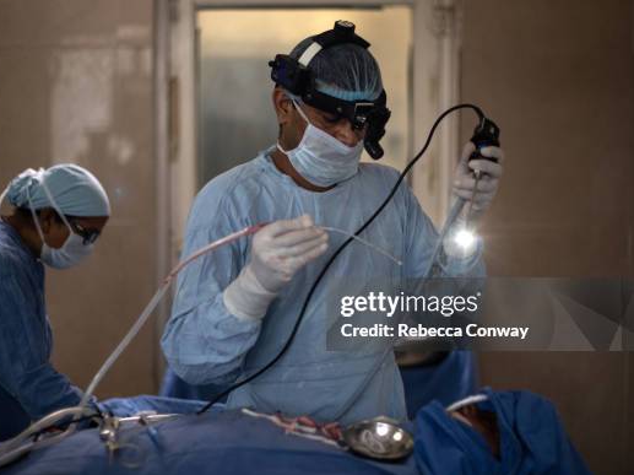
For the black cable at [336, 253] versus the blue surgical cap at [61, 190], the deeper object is the blue surgical cap.
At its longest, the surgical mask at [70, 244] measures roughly 0.7 ft.
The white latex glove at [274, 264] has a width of 0.3 ft.
